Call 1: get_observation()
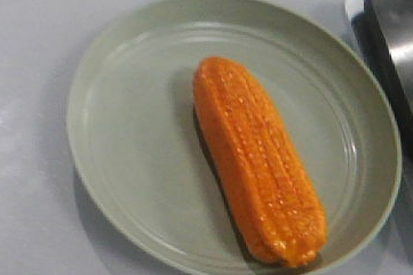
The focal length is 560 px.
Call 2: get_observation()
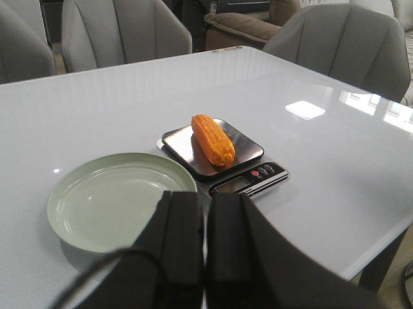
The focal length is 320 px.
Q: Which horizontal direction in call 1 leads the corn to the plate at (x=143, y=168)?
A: Left.
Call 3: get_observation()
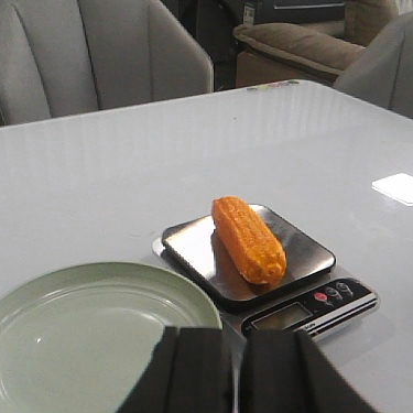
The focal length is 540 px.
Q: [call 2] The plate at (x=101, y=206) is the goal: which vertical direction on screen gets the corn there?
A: Down.
